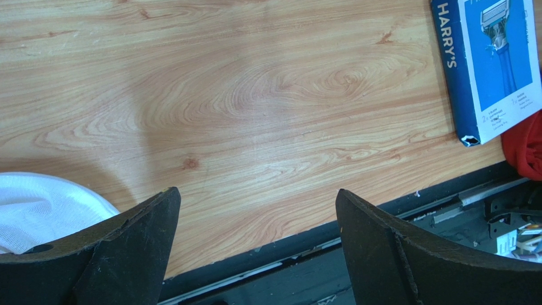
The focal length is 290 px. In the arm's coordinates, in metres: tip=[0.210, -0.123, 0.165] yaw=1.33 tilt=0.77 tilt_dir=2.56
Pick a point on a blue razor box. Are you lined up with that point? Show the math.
Blue razor box: at (490, 63)
Spot straight below the gripper: (212, 153)
Offset right in the picture: about 0.337 m
Offset up in the picture: about 0.105 m
Picture right, in the arm's axes = (cos(yaw), sin(yaw)) = (cos(1.33), sin(1.33)) = (0.238, 0.971)
Picture up, in the arm's axes = (-sin(yaw), cos(yaw)) = (-0.971, 0.238)
Move = offset right * picture right + offset up * picture up = 0.337 * (0.238, 0.971) + 0.105 * (-0.971, 0.238) = (-0.022, 0.352) m
Goal = tip + move = (0.210, -0.123) + (-0.022, 0.352) = (0.188, 0.229) m
Length of the move = sqrt((-0.022)^2 + 0.352^2) = 0.353 m
Lined up (within 0.02 m)? 0.353 >= 0.02, so no
